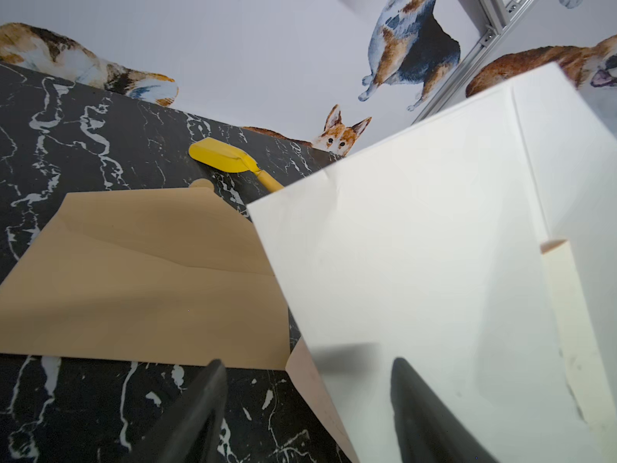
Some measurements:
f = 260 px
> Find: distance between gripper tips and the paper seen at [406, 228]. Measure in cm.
6.1
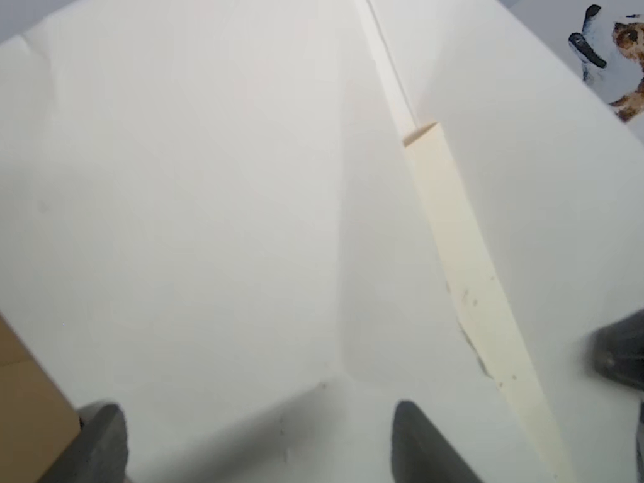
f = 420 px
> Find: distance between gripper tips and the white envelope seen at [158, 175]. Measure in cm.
5.8
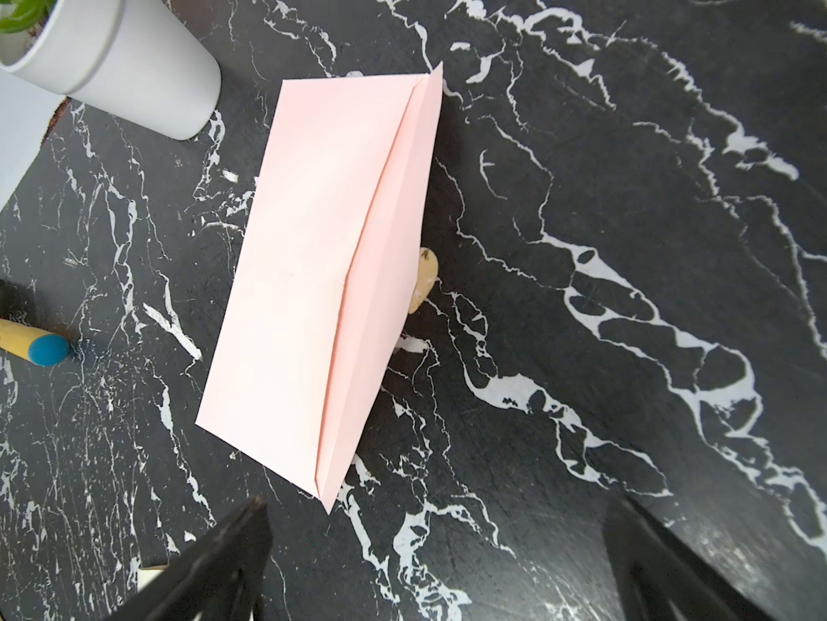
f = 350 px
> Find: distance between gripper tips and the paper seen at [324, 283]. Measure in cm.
14.2
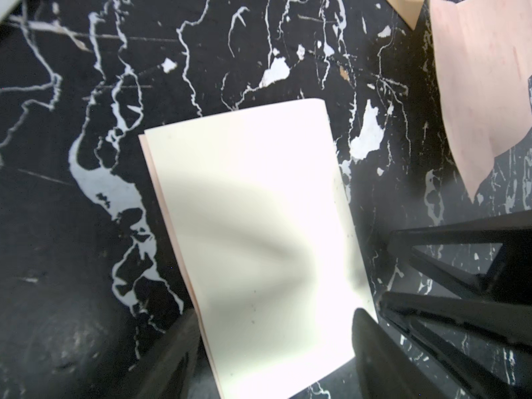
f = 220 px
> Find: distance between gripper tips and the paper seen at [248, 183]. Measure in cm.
6.2
